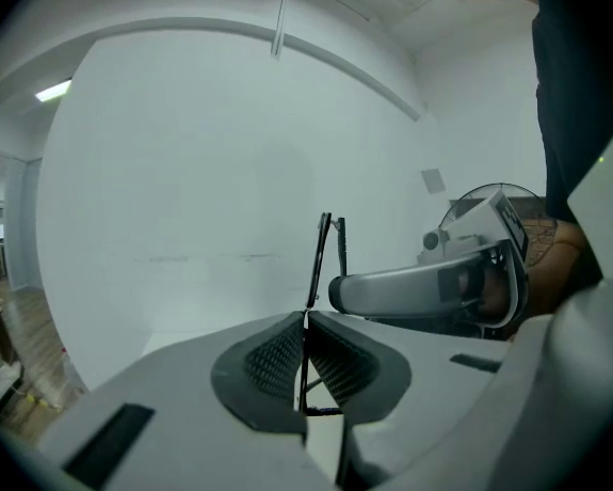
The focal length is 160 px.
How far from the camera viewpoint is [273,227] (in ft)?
1.968

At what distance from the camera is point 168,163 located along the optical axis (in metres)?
0.398

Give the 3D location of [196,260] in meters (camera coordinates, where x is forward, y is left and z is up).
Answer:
(0.491, 0.378, -0.059)

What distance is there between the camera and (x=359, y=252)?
2.683 feet

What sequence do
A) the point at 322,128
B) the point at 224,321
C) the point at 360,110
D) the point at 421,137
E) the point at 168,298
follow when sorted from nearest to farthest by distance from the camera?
the point at 168,298 → the point at 224,321 → the point at 322,128 → the point at 360,110 → the point at 421,137

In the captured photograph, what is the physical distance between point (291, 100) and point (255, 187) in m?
0.443

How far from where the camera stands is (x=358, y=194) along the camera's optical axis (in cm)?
77.2

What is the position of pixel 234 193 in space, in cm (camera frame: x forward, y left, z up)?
(51.8, 25.6, 18.1)

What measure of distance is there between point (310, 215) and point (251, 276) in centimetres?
34.5

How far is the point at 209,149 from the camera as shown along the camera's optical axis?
1.484 feet

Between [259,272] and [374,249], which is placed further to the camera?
[374,249]

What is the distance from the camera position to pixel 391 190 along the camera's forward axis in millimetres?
896

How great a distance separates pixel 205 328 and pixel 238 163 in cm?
63.0

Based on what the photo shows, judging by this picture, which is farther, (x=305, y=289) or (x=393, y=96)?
(x=393, y=96)

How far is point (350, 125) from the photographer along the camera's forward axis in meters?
0.704

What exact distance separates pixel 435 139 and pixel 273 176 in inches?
56.72

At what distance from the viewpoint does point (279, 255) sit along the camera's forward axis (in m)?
0.626
